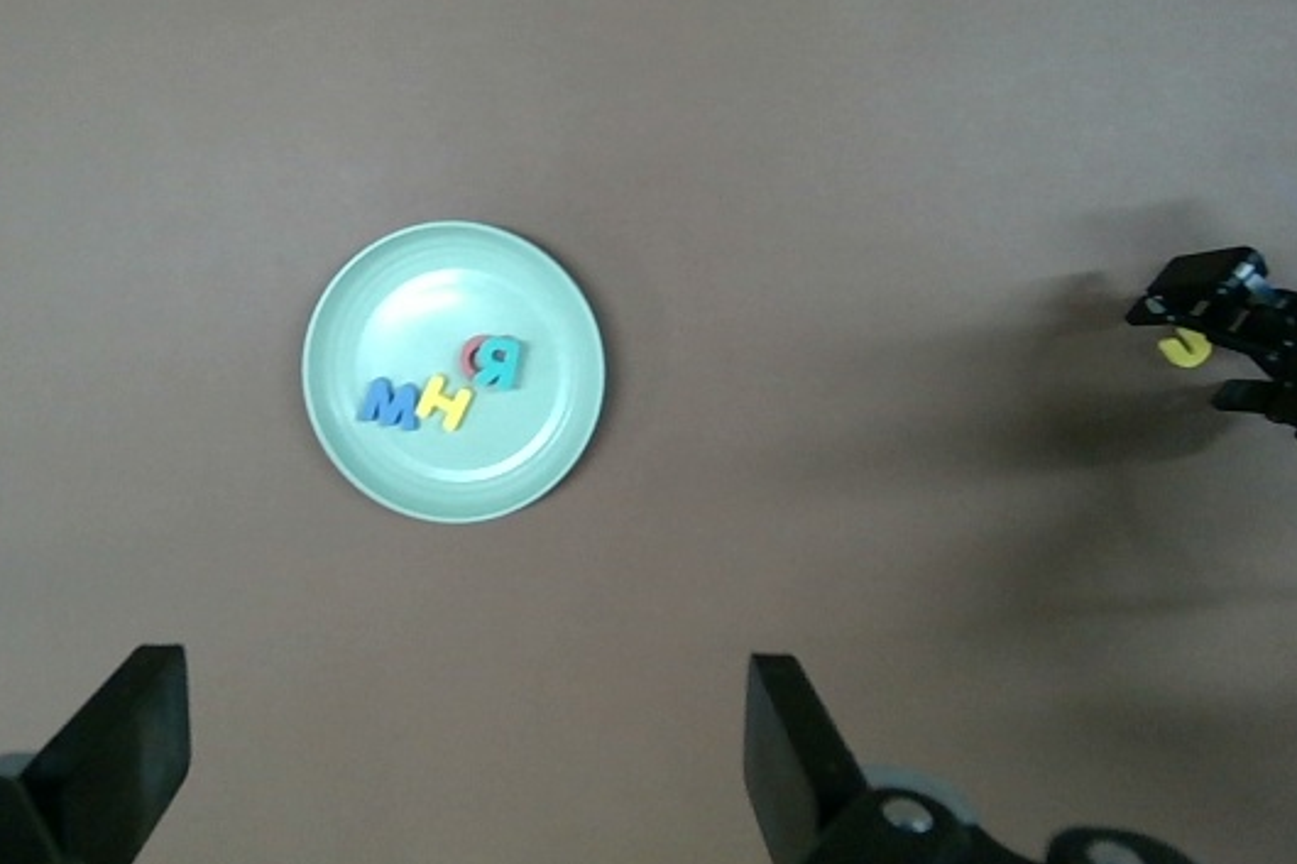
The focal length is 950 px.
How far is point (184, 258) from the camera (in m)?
0.657
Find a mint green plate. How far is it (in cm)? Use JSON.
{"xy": [436, 285], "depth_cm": 63.9}
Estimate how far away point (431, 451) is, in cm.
64.8
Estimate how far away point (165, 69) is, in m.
0.647
